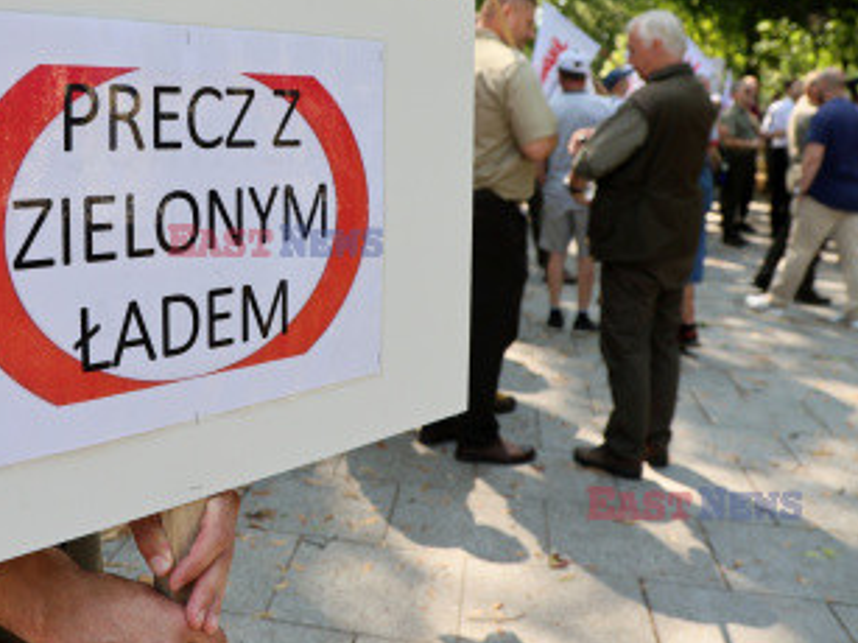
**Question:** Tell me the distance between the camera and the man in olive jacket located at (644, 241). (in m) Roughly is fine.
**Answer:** around 4.5 meters

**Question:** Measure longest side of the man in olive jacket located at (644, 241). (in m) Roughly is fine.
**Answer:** around 1.8 meters

